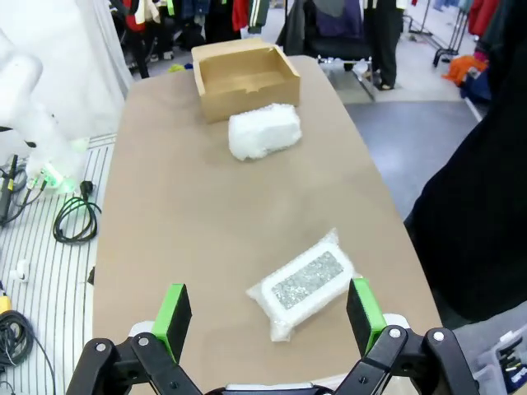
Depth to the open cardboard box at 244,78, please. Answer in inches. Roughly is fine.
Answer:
~32 inches
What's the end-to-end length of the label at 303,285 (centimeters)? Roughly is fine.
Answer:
~11 centimeters
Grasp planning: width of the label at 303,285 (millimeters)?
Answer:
~39 millimeters
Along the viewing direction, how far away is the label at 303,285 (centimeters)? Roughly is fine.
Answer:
~42 centimeters
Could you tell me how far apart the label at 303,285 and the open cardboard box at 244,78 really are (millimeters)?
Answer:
~630 millimeters
